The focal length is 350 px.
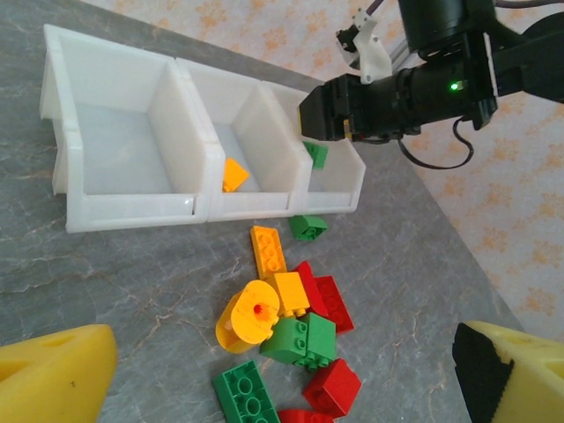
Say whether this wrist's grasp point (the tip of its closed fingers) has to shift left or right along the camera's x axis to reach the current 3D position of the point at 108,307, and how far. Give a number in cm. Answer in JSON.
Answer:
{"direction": "left", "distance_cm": 13.4}

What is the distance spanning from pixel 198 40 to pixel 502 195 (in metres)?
0.666

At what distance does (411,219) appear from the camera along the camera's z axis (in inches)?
25.34

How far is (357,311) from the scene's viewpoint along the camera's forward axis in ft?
1.390

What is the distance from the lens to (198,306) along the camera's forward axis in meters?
0.313

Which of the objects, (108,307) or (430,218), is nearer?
(108,307)

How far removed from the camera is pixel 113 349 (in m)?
0.096

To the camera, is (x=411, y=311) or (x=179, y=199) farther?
(x=411, y=311)

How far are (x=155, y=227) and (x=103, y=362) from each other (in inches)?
10.15

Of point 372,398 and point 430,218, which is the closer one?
point 372,398

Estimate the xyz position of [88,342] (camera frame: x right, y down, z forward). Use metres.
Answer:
(-0.046, 0.032, 0.083)

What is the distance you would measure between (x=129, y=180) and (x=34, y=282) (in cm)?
13.1

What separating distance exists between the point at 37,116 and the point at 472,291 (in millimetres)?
689

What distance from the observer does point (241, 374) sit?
284 mm

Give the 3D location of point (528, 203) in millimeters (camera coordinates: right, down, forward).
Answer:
(491, -18, 672)

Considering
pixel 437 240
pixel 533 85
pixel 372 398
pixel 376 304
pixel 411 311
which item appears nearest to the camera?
pixel 533 85

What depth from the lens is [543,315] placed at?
0.656 meters

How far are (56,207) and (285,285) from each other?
0.215 m

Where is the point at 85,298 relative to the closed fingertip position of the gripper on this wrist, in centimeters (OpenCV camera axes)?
(-14.9, 3.2, 17.2)

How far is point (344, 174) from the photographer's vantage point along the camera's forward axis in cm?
50.0

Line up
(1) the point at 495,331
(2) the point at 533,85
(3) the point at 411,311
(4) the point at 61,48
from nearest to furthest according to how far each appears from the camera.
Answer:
(1) the point at 495,331
(2) the point at 533,85
(4) the point at 61,48
(3) the point at 411,311

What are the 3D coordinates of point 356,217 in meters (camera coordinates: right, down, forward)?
(0.124, 0.008, 0.546)

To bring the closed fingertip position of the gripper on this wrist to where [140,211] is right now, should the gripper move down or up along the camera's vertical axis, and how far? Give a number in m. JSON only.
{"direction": "up", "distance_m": 0.036}

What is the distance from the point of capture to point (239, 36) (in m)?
0.652

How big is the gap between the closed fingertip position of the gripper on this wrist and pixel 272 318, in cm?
22.6

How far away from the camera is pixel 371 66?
1.197ft

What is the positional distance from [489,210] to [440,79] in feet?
1.752
